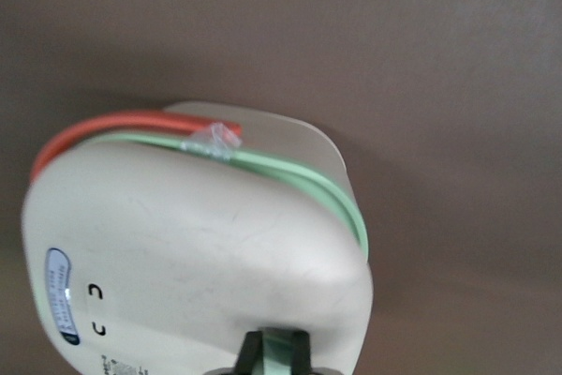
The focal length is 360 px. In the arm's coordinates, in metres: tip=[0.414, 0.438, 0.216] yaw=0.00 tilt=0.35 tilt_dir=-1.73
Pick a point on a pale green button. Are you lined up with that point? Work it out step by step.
Pale green button: at (275, 373)
Going straight down, the gripper lands at: (281, 342)
Offset right in the image ≈ -0.002 m
Offset up in the image ≈ -0.012 m
Image right, in the arm's axes = (cos(yaw), sin(yaw)) = (cos(0.00), sin(0.00)) = (1.000, 0.000)
Image up, in the arm's axes = (-sin(yaw), cos(yaw)) = (0.000, 1.000)
Move = offset right * image right + offset up * image up = -0.002 * (1.000, 0.000) + (-0.012) * (0.000, 1.000) = (-0.002, -0.012) m
Target = tip + move = (0.414, 0.438) + (-0.002, -0.012) = (0.412, 0.426) m
Length of the move = sqrt((-0.002)^2 + (-0.012)^2) = 0.012 m
Lined up (within 0.02 m)? 0.012 < 0.02, so yes
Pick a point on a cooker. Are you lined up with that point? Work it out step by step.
Cooker: at (187, 246)
Going straight down, the gripper lands at: (281, 342)
Offset right in the image ≈ -0.039 m
Offset up in the image ≈ 0.040 m
Image right, in the arm's axes = (cos(yaw), sin(yaw)) = (cos(0.00), sin(0.00)) = (1.000, 0.000)
Image up, in the arm's axes = (-sin(yaw), cos(yaw)) = (0.000, 1.000)
Move = offset right * image right + offset up * image up = -0.039 * (1.000, 0.000) + 0.040 * (0.000, 1.000) = (-0.039, 0.040) m
Target = tip + move = (0.414, 0.438) + (-0.039, 0.040) = (0.375, 0.478) m
Length of the move = sqrt((-0.039)^2 + 0.040^2) = 0.056 m
Lined up (within 0.02 m)? 0.056 >= 0.02, so no
